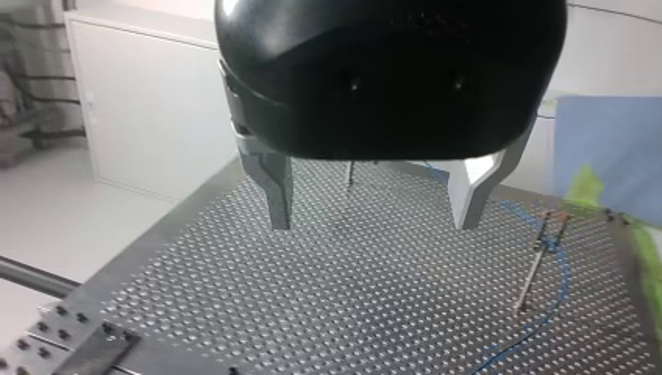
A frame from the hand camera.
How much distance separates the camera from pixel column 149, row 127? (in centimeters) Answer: 185.0
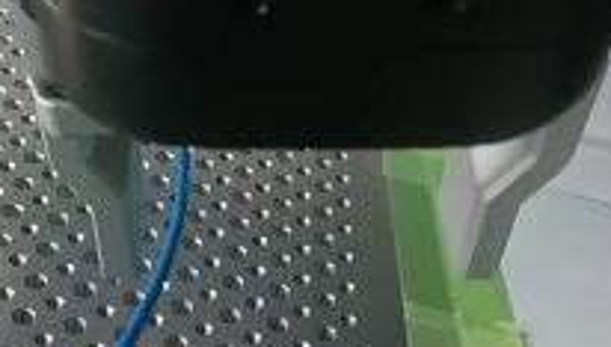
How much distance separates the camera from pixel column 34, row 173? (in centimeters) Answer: 40.7
